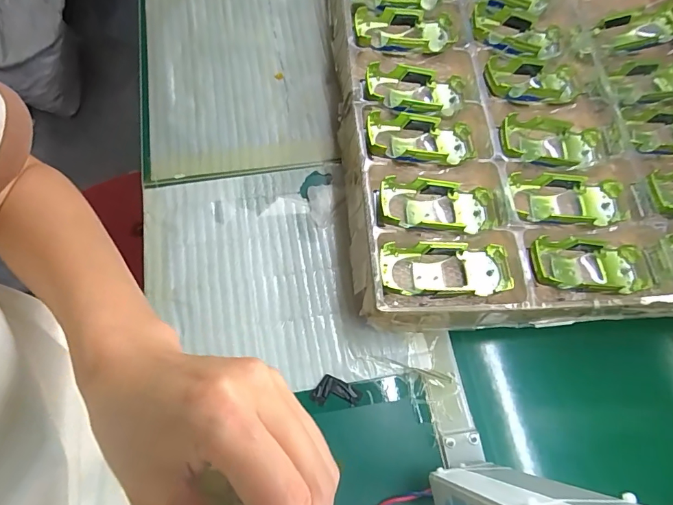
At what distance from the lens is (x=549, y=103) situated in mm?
547

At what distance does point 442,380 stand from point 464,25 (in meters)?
0.453

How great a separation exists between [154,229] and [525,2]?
573mm

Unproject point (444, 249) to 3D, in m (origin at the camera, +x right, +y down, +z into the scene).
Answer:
(0.113, -0.003, 0.455)

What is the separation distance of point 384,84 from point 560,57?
0.779 feet

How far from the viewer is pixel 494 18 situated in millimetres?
576

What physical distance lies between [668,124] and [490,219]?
277 mm

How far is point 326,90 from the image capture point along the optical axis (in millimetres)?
611

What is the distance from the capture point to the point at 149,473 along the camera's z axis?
14.4 cm

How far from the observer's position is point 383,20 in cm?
57.1

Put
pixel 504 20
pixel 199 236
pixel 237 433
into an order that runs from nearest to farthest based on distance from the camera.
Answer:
1. pixel 237 433
2. pixel 199 236
3. pixel 504 20

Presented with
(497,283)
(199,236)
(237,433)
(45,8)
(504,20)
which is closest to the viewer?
(237,433)

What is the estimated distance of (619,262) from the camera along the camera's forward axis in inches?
19.03

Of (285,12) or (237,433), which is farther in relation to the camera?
(285,12)

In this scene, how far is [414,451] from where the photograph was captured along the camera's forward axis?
0.449 m

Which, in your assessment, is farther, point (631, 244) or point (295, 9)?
point (295, 9)

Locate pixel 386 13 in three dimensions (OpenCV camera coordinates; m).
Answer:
(0.065, -0.314, 0.564)

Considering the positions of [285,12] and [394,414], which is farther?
[285,12]

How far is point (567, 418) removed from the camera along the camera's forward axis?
721mm

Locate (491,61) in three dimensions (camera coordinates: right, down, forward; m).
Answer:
(0.192, -0.238, 0.540)

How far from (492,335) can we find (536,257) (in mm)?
178

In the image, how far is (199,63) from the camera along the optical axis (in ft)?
2.013

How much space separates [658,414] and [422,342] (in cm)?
40.8
